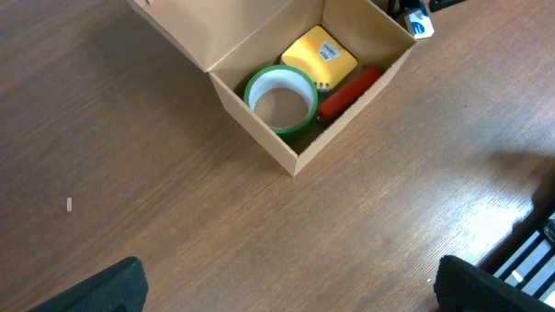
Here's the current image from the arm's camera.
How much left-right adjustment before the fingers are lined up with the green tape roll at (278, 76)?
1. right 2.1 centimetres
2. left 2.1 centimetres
2
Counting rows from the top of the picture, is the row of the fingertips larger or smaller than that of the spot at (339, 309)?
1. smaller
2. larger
1
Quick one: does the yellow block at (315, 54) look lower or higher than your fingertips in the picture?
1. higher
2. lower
1
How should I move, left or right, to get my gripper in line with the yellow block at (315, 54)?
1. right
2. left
1
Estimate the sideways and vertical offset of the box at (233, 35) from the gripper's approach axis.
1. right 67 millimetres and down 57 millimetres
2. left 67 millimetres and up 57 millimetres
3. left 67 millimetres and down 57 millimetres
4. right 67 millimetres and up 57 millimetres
2
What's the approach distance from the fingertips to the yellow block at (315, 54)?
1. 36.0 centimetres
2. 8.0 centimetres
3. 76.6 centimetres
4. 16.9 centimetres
1
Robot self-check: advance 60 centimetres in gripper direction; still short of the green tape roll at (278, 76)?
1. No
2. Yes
1
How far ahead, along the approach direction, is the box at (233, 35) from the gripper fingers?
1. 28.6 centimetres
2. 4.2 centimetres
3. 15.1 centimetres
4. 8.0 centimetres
1
